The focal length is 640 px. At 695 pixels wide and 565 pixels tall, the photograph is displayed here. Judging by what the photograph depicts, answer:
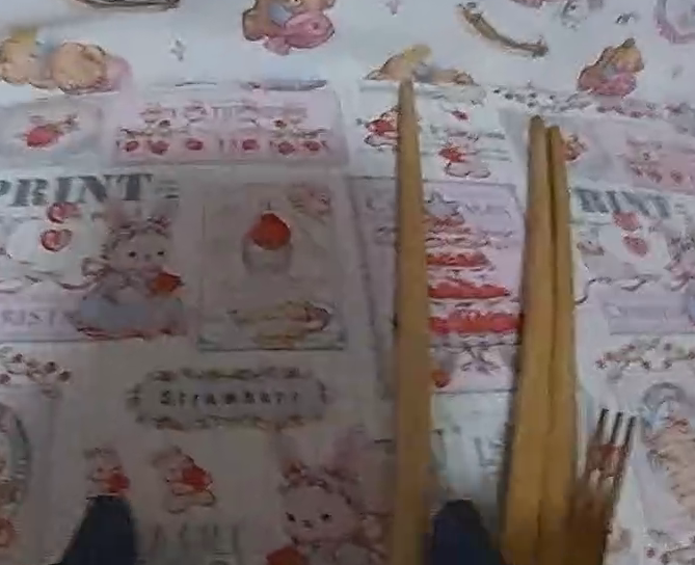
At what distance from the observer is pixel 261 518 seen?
0.125 meters

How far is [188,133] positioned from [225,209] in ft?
0.113

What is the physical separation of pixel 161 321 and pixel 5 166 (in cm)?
7.9

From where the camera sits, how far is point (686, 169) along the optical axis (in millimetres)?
225

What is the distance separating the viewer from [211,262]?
0.535 ft

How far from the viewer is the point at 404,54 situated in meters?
0.215

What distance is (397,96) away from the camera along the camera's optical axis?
21.7cm

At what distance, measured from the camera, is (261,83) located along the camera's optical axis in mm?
210

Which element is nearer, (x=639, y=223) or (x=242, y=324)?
(x=242, y=324)

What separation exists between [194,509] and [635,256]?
151mm

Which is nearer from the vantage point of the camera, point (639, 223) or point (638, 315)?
point (638, 315)

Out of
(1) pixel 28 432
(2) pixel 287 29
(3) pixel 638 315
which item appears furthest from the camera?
(2) pixel 287 29

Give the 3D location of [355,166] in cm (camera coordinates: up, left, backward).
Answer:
(3.5, -0.3, -19.3)

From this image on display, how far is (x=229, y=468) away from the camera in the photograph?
0.130m

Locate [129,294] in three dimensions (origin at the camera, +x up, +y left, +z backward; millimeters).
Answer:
(-2, 55, -154)

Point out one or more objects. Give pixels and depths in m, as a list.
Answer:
- single wooden chopstick (411, 380): 0.150 m
- small wooden fork (604, 474): 0.142 m

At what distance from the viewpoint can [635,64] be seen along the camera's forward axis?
0.232m

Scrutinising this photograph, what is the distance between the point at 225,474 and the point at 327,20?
14.6cm
